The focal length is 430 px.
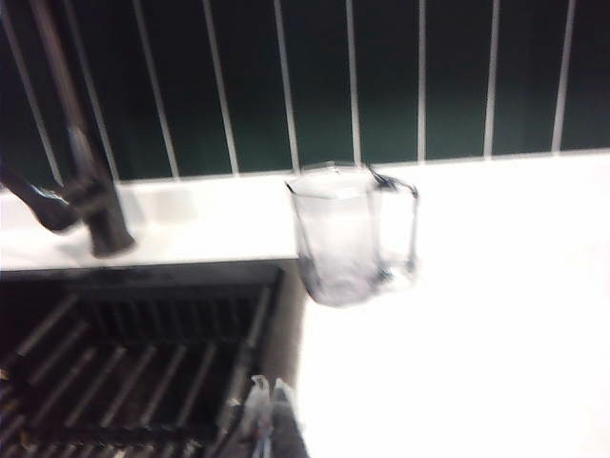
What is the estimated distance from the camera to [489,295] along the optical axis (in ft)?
1.168

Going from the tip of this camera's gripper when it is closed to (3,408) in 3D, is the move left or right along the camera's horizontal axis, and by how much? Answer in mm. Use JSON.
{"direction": "left", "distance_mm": 225}

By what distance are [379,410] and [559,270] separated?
228 mm

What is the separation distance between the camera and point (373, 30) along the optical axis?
46.7 cm

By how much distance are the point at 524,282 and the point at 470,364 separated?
121mm

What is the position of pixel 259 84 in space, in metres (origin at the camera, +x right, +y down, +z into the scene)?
(-0.058, -0.164, 0.498)

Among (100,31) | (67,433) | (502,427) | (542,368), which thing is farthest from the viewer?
(100,31)

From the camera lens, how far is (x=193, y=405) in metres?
0.368

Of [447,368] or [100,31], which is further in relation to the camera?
[100,31]

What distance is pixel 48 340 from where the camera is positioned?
14.95 inches

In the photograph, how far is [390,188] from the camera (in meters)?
0.335

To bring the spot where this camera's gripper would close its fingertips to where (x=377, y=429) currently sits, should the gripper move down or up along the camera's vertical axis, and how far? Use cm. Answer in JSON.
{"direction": "down", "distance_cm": 7.6}

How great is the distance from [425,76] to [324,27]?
0.123 metres

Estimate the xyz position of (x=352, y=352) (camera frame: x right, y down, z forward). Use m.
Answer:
(0.029, 0.088, 0.306)

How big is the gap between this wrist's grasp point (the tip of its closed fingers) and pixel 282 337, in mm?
231

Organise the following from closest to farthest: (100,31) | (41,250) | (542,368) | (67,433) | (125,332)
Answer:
(542,368)
(67,433)
(125,332)
(100,31)
(41,250)

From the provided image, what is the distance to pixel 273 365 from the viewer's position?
0.294 metres

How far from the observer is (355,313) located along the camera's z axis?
13.78 inches

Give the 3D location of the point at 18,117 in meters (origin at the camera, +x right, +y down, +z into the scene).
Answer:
(-0.356, -0.134, 0.530)

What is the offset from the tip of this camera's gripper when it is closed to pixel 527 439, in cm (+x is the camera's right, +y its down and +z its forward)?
(12.3, 7.4, 13.4)

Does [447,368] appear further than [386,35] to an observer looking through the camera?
No

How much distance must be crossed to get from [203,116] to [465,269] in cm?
34.0

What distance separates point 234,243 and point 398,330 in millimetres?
237

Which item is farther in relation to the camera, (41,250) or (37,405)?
(41,250)

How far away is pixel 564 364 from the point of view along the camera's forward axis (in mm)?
278

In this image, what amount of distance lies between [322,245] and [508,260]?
0.190m

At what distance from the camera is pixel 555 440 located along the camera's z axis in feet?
0.744
